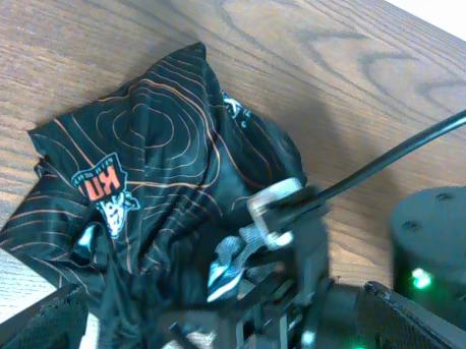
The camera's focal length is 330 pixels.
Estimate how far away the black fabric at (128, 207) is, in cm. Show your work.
Actual size ~ 23.1 cm
Endpoints: (50, 281), (240, 103)
Size in the image = sqrt((240 - 50)**2 + (281 - 103)**2) = 260 px
Depth = focal length * actual size / size in the image = 330 * 23.1 / 260 = 29.3 cm
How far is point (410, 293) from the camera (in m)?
0.141
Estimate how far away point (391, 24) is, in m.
0.440
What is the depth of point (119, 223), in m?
0.259
